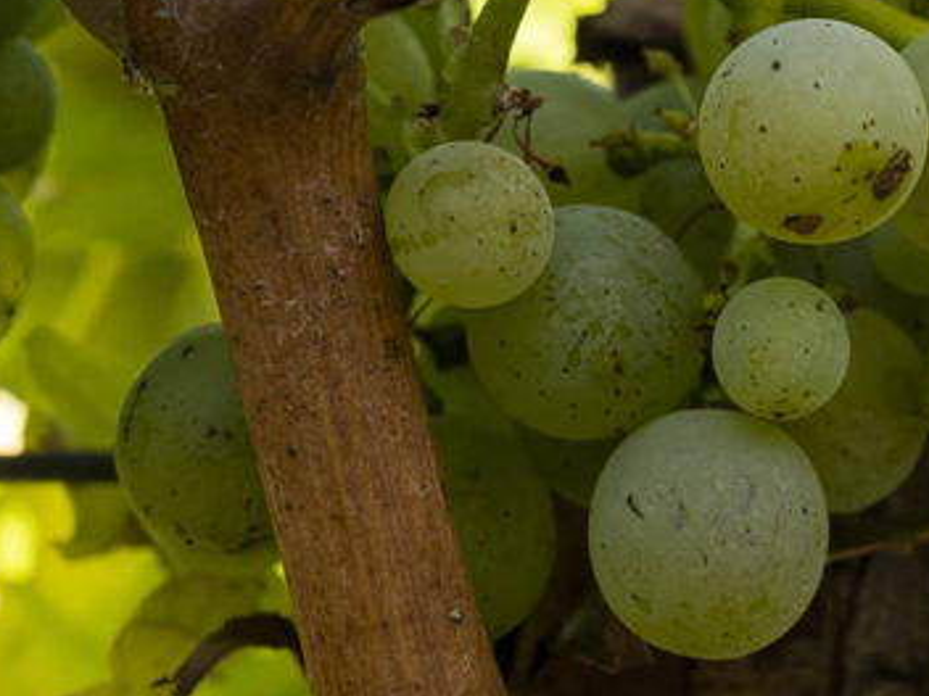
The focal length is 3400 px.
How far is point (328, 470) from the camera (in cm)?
19.6
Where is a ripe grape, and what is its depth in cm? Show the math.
Location: (708, 531)
Opposite edges: (695, 407), (721, 657)
Span in pixels = sqrt((721 - 695)^2 + (657 - 407)^2) = 251 px
Real span ≈ 1.5 cm
Depth = focal length * real span / span in pixels = 3400 * 1.5 / 251 = 20.3 cm
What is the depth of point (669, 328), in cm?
20.9
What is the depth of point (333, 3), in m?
0.190
